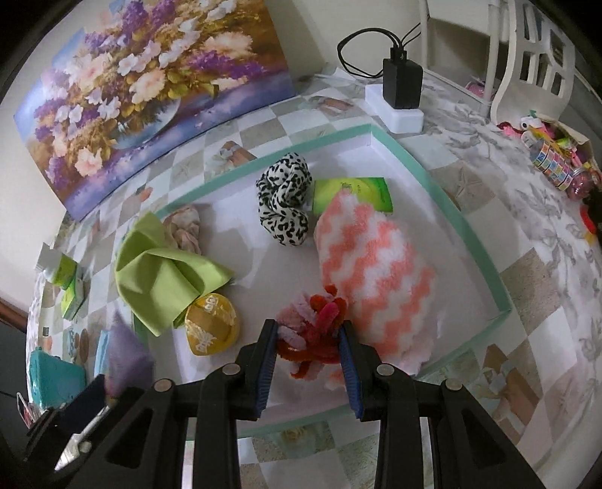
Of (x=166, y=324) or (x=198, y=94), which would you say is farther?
(x=198, y=94)

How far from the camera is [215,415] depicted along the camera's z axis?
0.054 meters

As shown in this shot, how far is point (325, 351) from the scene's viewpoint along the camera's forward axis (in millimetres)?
113

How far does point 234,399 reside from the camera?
6.7cm

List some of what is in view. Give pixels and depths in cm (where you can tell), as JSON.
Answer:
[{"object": "black-and-white scrunchie", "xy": [286, 199], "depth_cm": 15.9}, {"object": "green cloth", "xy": [162, 271], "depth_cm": 16.8}, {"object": "green packet", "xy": [358, 192]}, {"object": "yellow pouch", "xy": [211, 327], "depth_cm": 16.2}, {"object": "white chair", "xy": [534, 56]}, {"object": "pink-and-white fluffy cloth", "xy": [373, 278], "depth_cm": 12.1}]

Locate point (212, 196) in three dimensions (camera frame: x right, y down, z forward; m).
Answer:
(-0.103, -0.075, 0.233)

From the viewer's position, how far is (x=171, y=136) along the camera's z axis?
12.95 inches

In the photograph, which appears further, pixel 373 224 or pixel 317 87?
pixel 317 87

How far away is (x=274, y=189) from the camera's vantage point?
0.561ft

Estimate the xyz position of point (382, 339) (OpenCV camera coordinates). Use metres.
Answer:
(0.041, 0.040, 0.115)

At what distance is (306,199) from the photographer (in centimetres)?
17.6

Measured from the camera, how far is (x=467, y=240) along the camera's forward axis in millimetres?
154

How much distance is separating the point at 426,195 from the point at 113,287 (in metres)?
0.385

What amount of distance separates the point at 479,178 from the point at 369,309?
0.707 feet

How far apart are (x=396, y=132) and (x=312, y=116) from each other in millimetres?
124

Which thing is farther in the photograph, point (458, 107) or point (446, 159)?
point (458, 107)

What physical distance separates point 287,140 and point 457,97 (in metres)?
0.365

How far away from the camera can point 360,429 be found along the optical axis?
5.12 inches
